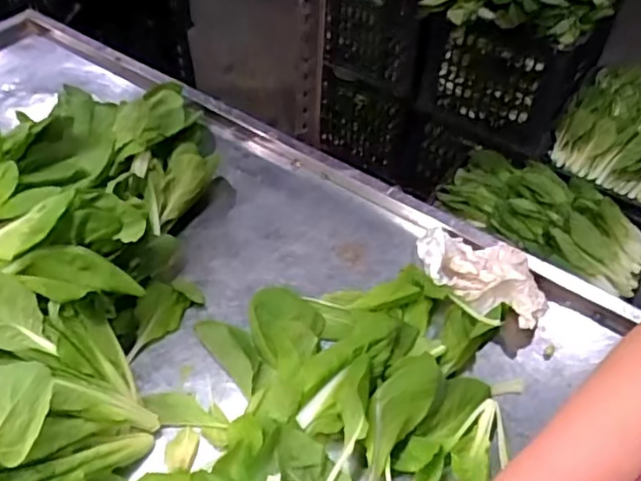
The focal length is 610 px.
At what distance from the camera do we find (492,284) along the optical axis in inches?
24.79

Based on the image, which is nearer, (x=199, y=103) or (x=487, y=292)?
(x=487, y=292)

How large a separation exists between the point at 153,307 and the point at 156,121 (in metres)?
0.209

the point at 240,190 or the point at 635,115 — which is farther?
the point at 635,115

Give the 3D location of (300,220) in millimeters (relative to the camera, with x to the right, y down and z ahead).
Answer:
(-23, -23, 721)

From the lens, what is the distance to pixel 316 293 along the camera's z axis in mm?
659

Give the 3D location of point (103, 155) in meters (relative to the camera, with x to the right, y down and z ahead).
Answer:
(-0.215, -0.084, 0.607)

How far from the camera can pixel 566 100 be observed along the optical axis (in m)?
1.382

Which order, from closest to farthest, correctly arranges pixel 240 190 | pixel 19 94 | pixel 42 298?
1. pixel 42 298
2. pixel 240 190
3. pixel 19 94

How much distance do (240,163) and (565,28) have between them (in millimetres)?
715

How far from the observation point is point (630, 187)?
50.36 inches

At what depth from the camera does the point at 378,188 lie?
28.58 inches

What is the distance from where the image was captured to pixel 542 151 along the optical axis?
1.421 m

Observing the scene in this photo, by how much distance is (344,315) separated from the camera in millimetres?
640

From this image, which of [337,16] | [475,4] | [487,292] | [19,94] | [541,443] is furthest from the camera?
[337,16]

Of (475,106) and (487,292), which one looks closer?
(487,292)

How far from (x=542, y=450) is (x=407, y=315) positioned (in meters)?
0.270

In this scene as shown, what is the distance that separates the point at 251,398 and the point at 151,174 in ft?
0.886

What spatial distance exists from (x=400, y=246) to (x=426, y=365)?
167mm

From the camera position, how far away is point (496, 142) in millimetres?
1384

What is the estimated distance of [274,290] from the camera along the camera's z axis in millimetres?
638

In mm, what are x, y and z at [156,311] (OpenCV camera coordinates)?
(-167, 72, 624)

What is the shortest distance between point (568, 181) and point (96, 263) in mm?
1076
